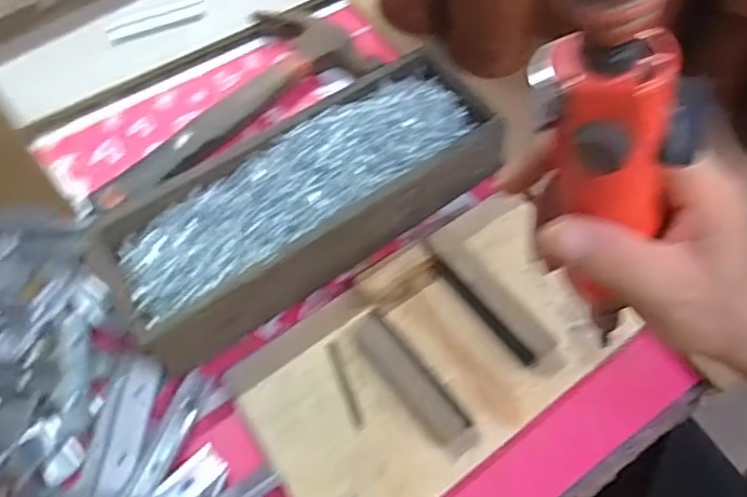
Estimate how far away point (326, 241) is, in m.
0.43
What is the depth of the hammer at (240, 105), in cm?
52.8
